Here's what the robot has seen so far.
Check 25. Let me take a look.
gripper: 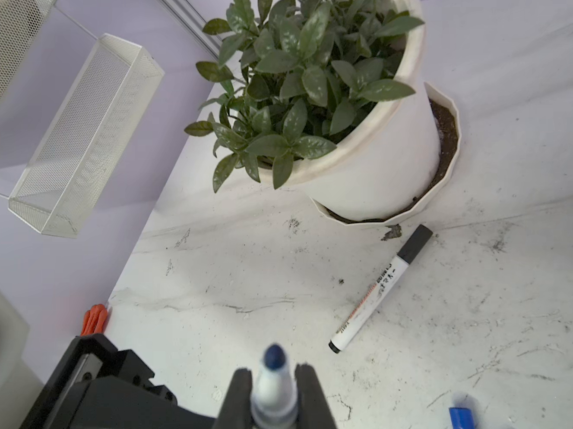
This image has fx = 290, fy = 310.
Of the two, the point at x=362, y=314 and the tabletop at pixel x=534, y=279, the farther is the point at x=362, y=314.
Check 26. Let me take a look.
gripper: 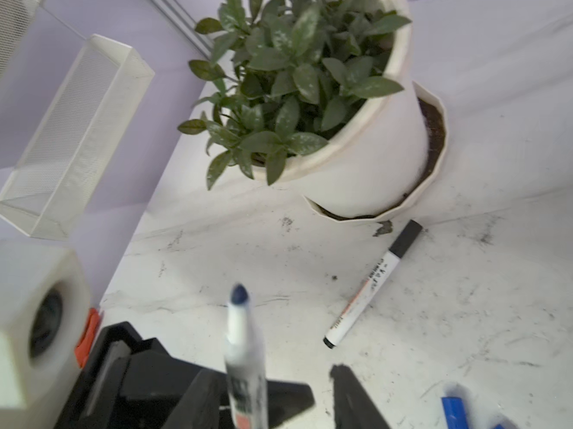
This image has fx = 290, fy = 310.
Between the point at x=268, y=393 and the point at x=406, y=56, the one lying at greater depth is the point at x=406, y=56.
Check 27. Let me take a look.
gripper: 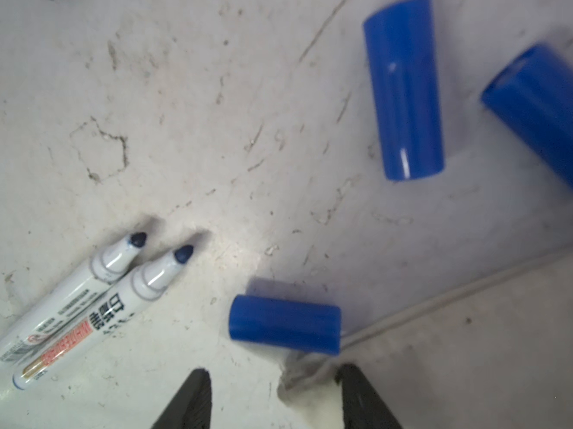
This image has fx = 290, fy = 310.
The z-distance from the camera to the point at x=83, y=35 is 9.0 cm.
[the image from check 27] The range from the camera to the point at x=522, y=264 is 7.6 cm.
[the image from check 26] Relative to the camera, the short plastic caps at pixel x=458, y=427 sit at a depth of 20.7 cm.
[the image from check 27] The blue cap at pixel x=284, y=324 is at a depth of 8.8 cm.
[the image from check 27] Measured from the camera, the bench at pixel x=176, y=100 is 8.8 cm away.
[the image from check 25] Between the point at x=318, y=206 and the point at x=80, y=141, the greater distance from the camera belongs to the point at x=80, y=141.
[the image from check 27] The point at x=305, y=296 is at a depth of 9.5 cm.
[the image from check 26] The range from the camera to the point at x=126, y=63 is 45.6 cm.
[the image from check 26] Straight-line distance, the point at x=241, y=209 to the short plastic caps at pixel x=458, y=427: 33.7 cm.
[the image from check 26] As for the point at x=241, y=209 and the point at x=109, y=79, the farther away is the point at x=109, y=79.
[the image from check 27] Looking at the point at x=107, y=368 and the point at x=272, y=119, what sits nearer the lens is the point at x=272, y=119.
